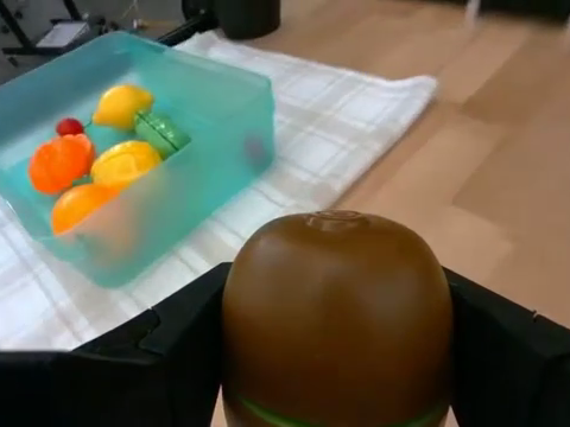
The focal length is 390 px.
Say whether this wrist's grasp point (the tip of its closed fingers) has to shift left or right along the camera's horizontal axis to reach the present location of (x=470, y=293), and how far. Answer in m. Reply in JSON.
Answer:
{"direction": "right", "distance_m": 0.030}

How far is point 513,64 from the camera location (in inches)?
14.50

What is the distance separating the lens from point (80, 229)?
211 mm

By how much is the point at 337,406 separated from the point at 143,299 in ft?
0.67

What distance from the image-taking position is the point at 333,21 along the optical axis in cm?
49.7

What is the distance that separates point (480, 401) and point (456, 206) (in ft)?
0.70

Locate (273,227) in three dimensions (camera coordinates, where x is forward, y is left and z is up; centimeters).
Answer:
(8.4, 0.2, -0.3)

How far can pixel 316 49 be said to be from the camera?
45.4cm

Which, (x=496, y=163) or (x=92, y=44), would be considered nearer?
(x=496, y=163)

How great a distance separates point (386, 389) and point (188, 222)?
0.22 m

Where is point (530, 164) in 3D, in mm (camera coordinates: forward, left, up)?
(279, -179, 36)

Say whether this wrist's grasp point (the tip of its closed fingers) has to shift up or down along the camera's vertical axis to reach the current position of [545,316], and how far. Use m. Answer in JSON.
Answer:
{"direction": "down", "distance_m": 0.035}

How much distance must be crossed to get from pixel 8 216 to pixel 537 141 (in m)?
0.44

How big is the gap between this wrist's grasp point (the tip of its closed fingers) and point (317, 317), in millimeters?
41

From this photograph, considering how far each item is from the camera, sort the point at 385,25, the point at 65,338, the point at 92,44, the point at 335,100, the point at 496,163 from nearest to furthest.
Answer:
the point at 65,338
the point at 496,163
the point at 335,100
the point at 92,44
the point at 385,25

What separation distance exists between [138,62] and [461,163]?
0.34 meters

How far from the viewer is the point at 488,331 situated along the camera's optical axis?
0.07 metres

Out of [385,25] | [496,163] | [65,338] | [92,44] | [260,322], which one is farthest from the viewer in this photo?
[385,25]

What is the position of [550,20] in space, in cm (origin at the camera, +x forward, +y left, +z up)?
(41.2, -28.6, 20.8)

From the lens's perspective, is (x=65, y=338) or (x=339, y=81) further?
(x=339, y=81)

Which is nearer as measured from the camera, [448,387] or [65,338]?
[448,387]

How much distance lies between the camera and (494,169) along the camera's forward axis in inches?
11.05

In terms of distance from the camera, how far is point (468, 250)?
0.779 ft

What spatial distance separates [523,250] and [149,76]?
0.39m

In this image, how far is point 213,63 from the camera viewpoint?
32.1 centimetres

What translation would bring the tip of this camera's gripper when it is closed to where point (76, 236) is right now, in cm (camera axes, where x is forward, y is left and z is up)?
(10.5, 12.7, 0.7)

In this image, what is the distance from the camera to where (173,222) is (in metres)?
0.26
